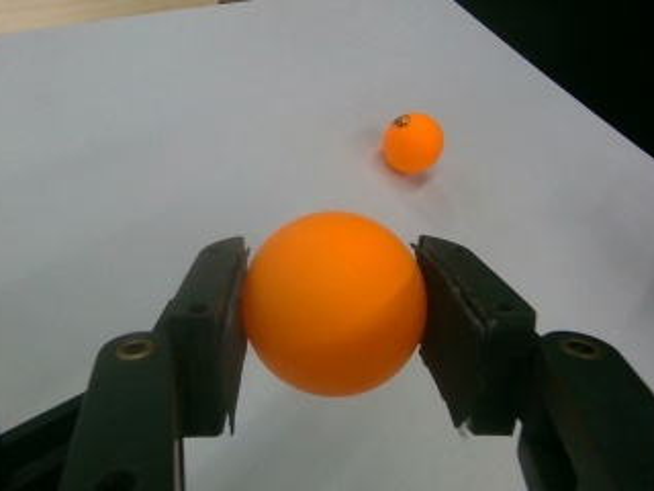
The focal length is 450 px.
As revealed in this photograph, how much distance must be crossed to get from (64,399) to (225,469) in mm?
70

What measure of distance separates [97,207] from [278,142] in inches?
4.84

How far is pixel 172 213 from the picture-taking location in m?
0.231

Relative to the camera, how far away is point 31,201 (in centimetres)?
20.5

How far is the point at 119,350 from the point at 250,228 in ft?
0.598

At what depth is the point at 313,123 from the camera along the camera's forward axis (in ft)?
1.030

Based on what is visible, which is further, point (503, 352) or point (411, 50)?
point (411, 50)

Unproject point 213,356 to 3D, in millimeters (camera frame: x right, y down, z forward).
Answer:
(-18, 18, 70)

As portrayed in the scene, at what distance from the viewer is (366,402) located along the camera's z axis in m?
0.215

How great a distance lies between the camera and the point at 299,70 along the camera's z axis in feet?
1.122

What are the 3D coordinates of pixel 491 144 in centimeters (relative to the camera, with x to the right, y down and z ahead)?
(13.5, -8.4, 38.1)

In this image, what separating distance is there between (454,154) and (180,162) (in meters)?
0.211

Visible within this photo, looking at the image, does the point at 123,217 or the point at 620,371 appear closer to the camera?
the point at 620,371

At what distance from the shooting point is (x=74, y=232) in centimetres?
20.5

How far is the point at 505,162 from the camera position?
373 millimetres

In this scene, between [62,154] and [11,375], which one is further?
[62,154]

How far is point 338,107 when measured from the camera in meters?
0.335

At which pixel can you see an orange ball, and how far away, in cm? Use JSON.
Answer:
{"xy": [332, 303], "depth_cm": 7.4}
